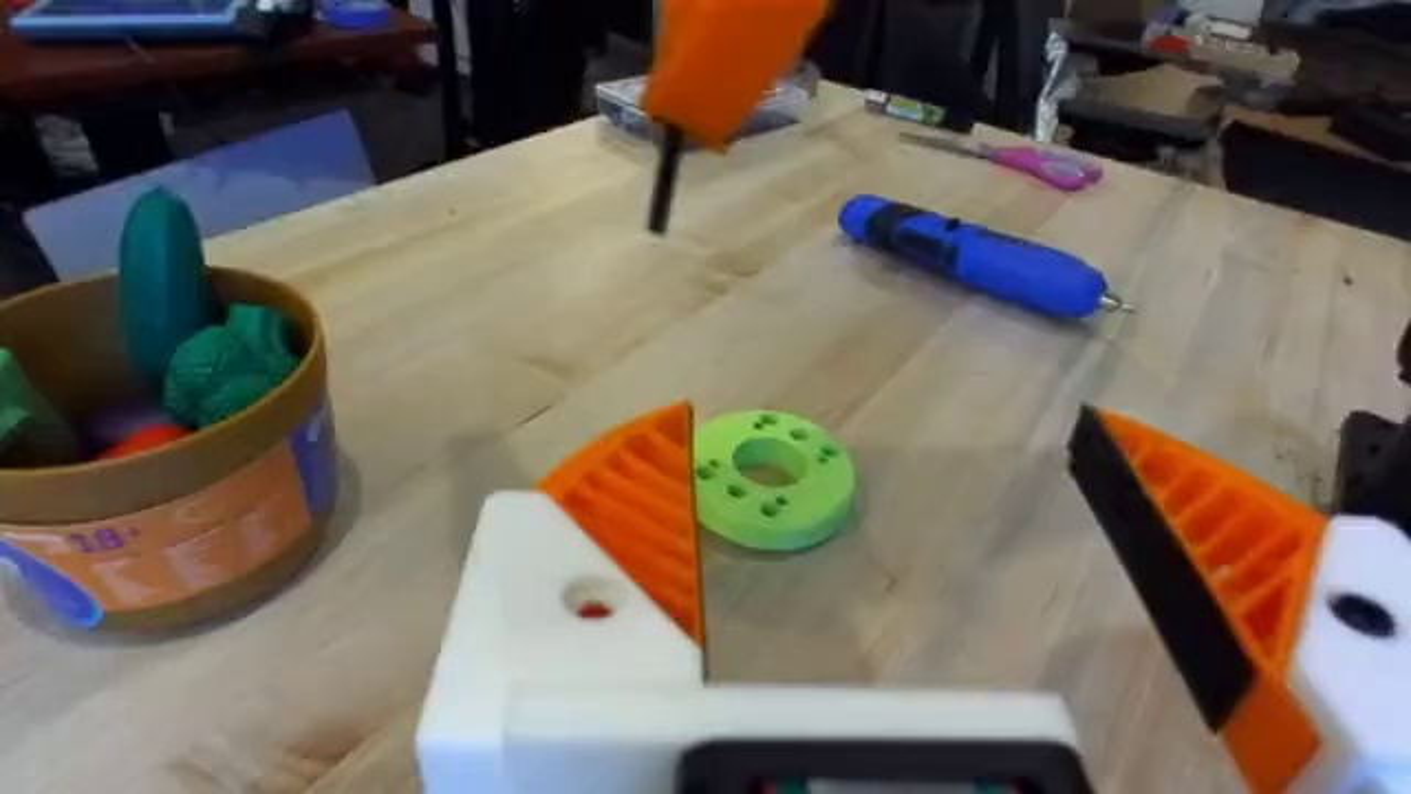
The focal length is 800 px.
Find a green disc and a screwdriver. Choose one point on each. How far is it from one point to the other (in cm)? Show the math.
Green disc: at (777, 475), depth: about 42.4 cm
Screwdriver: at (1010, 267), depth: about 57.5 cm
Offset across the image: about 22.7 cm
Depth offset = 57.5 - 42.4 = 15.1 cm
Straight-line distance = sqrt(offset across the image^2 + depth offset^2) = sqrt(22.7^2 + 15.1^2) = 27.3 cm
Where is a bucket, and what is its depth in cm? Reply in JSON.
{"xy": [155, 537], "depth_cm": 28.2}
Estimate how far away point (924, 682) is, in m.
0.33
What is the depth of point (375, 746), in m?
0.29
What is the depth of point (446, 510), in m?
0.39
